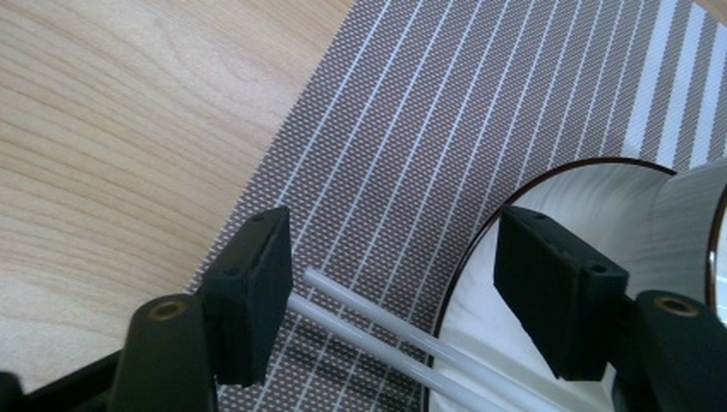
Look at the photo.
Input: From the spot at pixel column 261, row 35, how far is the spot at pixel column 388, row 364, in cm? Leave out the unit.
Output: 13.5
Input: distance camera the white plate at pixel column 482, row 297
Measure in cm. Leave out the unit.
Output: 14.3
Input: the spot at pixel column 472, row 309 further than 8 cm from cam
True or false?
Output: true
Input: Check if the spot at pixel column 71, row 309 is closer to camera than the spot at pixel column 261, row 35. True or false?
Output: true
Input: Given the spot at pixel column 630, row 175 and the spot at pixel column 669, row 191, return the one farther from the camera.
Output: spot at pixel column 630, row 175
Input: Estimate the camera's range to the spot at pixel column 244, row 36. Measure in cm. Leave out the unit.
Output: 14.4
